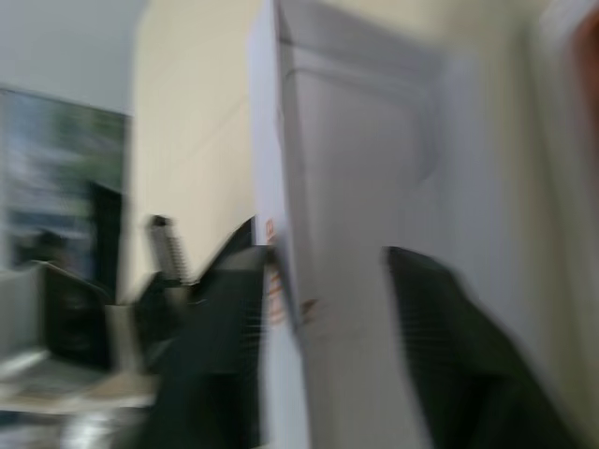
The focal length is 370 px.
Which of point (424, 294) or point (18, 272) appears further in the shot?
point (18, 272)

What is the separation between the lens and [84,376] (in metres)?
0.152

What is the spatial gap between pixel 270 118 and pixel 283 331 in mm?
60

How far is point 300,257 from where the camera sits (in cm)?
10.7

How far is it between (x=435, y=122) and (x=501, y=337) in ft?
0.322

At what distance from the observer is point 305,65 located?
12.1 centimetres

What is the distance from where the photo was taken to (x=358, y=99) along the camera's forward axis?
0.126 meters

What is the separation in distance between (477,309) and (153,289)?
0.152m

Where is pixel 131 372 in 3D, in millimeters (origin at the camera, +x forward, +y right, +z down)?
(174, -77, 71)

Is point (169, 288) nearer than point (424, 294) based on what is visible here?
No

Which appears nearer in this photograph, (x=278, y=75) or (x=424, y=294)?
(x=424, y=294)

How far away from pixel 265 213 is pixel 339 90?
0.051 m

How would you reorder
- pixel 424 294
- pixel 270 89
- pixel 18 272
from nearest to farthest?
pixel 424 294, pixel 270 89, pixel 18 272

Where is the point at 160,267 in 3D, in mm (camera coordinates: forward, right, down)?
(186, -68, 22)

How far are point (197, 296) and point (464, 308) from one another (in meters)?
0.139

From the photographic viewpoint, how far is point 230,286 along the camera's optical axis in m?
0.075

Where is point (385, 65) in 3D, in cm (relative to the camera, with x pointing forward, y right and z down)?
(13.2, 3.2, -5.7)

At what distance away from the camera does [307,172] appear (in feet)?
0.374

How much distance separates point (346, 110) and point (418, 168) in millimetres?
35

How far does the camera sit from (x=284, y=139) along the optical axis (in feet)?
0.359

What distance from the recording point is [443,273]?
78 mm

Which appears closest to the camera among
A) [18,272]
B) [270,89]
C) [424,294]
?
[424,294]

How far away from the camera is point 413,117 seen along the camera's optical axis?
5.41 inches
